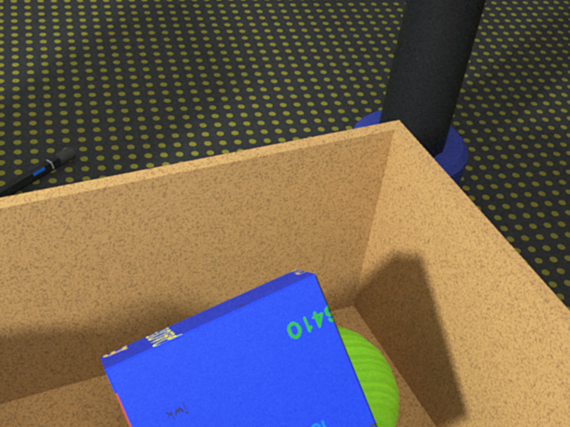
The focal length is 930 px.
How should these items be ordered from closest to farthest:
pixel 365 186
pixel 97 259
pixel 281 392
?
pixel 281 392 → pixel 97 259 → pixel 365 186

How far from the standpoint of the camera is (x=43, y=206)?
1.199 ft

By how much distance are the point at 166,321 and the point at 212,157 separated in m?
0.093

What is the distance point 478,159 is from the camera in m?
0.621

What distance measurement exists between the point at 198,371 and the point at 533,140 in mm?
389

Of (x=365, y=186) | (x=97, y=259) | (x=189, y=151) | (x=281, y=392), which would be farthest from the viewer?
(x=189, y=151)

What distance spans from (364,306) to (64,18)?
0.349 m

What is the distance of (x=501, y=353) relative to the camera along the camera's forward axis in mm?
386

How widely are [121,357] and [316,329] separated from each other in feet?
0.231

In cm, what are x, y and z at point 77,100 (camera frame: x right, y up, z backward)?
(-13.8, 7.5, -61.9)

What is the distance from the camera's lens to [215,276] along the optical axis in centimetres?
43.7

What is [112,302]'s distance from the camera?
41.8 cm

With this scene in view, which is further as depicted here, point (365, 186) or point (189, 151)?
point (189, 151)

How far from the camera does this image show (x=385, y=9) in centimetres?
76.2

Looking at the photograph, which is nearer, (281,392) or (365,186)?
(281,392)

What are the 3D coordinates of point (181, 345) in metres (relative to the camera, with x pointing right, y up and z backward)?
(-0.037, -0.046, -0.329)

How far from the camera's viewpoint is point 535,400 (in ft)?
1.216

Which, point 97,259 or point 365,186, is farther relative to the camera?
point 365,186

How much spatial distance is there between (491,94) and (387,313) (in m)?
0.274

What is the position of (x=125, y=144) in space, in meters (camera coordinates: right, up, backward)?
(-0.101, 0.043, -0.590)

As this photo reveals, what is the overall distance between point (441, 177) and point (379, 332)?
112 millimetres

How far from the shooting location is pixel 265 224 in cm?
42.9

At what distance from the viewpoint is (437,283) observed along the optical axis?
42.0 centimetres
